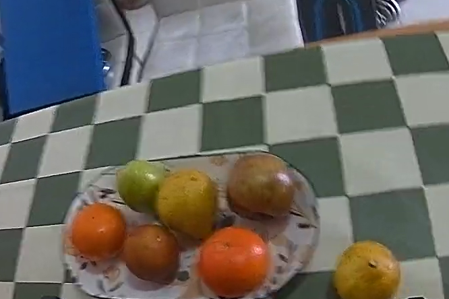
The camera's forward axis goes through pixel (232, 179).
how far is the green apple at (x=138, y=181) from the camera along each axis (x right, y down, z forward)? give three numbers in mm.
[-91, -4, 404]
